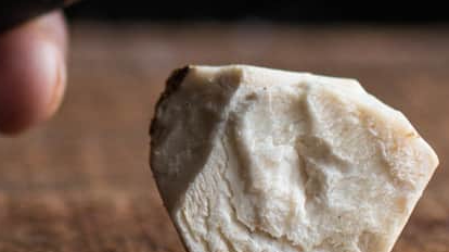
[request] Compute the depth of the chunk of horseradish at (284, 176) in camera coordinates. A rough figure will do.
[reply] 31 cm
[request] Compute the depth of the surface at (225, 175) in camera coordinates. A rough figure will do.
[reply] 31 cm
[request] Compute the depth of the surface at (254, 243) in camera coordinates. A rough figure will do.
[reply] 31 cm
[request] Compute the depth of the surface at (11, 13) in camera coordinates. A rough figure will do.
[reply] 34 cm
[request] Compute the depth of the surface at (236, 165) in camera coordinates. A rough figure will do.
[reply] 31 cm
